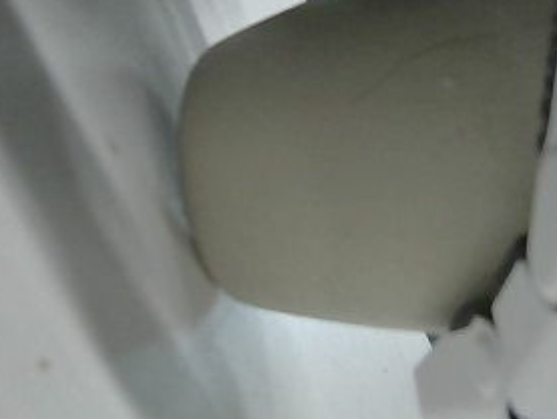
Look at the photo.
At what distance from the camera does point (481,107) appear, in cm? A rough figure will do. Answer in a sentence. The distance between the lens and point (481,107) is 12 cm.
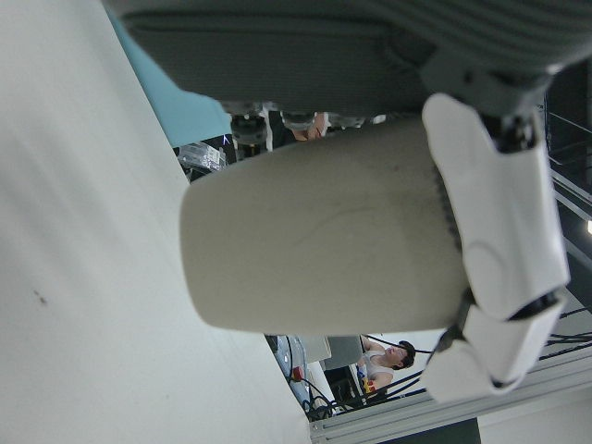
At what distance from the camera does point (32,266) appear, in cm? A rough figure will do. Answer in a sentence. The distance between the lens and point (32,266) is 24 cm.
